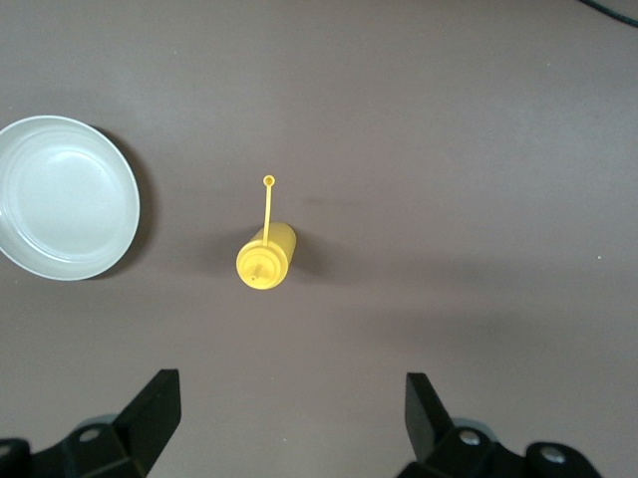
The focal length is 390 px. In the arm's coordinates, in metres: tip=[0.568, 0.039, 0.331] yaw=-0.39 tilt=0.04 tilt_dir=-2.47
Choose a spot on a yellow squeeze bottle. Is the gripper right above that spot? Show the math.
Yellow squeeze bottle: at (264, 258)
Where the gripper would land: (315, 249)
Error right in the image: about -0.041 m
Error up in the image: about 0.018 m, ignoring height (the point only appears below the landing spot because of the viewpoint)
Image right, in the arm's axes = (cos(yaw), sin(yaw)) = (cos(-0.39), sin(-0.39)) = (0.925, -0.380)
Image up, in the arm's axes = (-sin(yaw), cos(yaw)) = (0.380, 0.925)
Move = error right * image right + error up * image up = -0.041 * (0.925, -0.380) + 0.018 * (0.380, 0.925) = (-0.031, 0.032) m
Target = tip + move = (0.568, 0.039) + (-0.031, 0.032) = (0.537, 0.071) m
Length of the move = sqrt((-0.031)^2 + 0.032^2) = 0.045 m
Lined up (within 0.02 m)? 0.045 >= 0.02, so no
